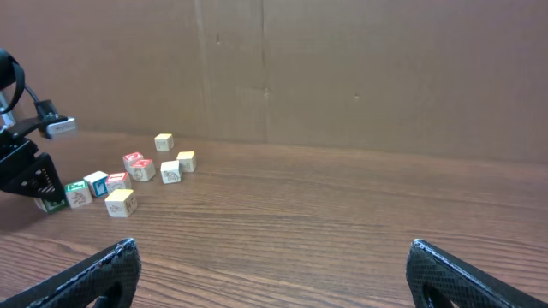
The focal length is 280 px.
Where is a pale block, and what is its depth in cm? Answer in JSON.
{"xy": [121, 201], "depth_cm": 40.0}
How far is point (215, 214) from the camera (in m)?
0.416
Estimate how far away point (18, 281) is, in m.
0.313
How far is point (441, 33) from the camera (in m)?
0.481
